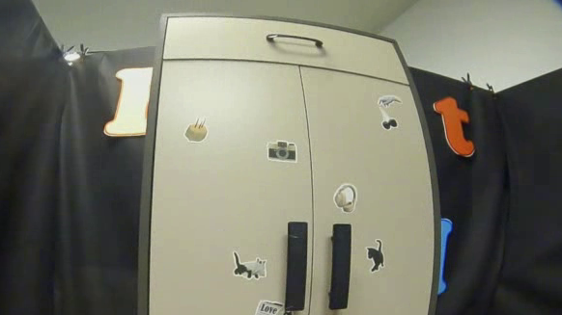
Q: For my depth test, please say which of the spot at [182, 197] and the spot at [204, 91] is the farther object.
A: spot at [204, 91]
Q: What distance separates the spot at [333, 85] from the camera? In inches, please. Number only.
A: 22.4
Q: depth of the spot at [316, 164]
In inches, please. Number only.
A: 19.7
